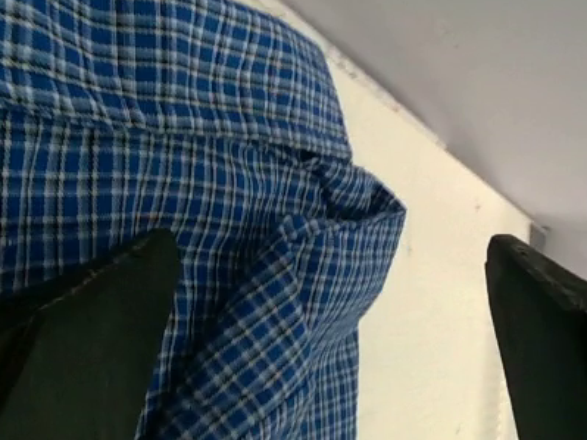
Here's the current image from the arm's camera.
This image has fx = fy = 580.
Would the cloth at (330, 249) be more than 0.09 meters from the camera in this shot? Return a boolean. True
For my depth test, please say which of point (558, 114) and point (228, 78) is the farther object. My answer is point (558, 114).
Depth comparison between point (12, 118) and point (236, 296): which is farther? Point (236, 296) is deeper.
